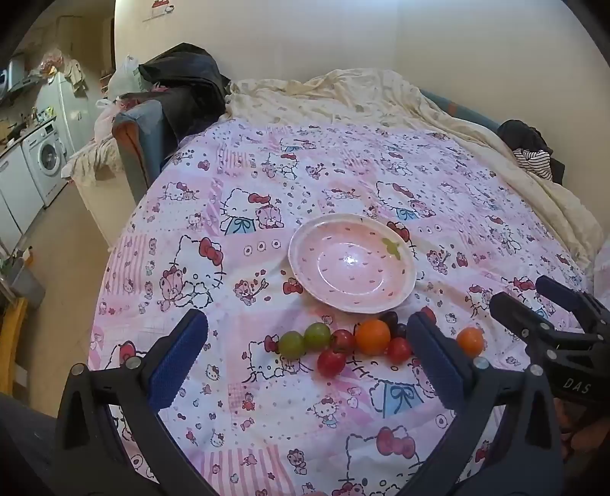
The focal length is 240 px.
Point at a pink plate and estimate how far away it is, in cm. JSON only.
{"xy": [350, 260], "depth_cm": 37.0}
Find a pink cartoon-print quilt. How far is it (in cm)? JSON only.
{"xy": [257, 421], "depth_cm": 18.2}
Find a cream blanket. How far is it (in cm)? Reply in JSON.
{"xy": [376, 97], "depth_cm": 122.0}
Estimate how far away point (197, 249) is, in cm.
32.6
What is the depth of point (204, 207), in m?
0.38
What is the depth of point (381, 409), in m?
0.18
